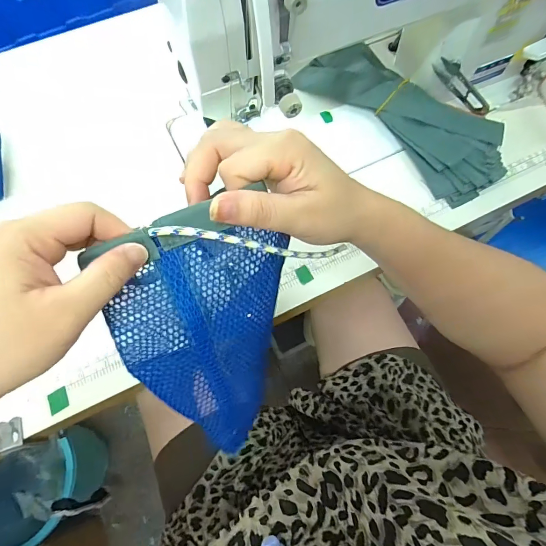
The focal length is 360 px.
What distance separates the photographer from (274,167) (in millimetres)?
199

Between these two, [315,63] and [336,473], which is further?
[315,63]

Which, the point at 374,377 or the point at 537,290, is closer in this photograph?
the point at 537,290

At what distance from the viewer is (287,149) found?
0.647 ft

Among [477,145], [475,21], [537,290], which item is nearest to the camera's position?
[537,290]

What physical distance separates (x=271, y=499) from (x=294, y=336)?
70.3 cm

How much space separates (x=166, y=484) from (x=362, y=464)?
0.353 metres

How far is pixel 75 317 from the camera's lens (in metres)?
0.169

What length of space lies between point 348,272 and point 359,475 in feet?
0.639

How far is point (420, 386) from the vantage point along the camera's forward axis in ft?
1.686

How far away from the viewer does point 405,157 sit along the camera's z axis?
463 millimetres

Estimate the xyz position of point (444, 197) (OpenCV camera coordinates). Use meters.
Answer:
(0.205, -0.090, 0.434)

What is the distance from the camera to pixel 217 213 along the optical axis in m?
0.186

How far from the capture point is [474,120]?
478 mm

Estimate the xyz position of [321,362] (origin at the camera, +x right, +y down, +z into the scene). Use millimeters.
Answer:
(82, 152, 613)

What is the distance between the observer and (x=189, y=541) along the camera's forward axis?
1.419 ft

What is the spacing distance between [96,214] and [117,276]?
36mm

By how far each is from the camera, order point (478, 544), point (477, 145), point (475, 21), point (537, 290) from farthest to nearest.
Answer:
point (477, 145) → point (475, 21) → point (537, 290) → point (478, 544)

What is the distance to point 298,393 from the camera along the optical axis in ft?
1.860

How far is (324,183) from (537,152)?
423mm

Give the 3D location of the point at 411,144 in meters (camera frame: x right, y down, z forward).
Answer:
(0.174, -0.162, 0.457)

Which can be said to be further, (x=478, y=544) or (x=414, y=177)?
(x=414, y=177)

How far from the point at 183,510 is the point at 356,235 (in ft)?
1.407
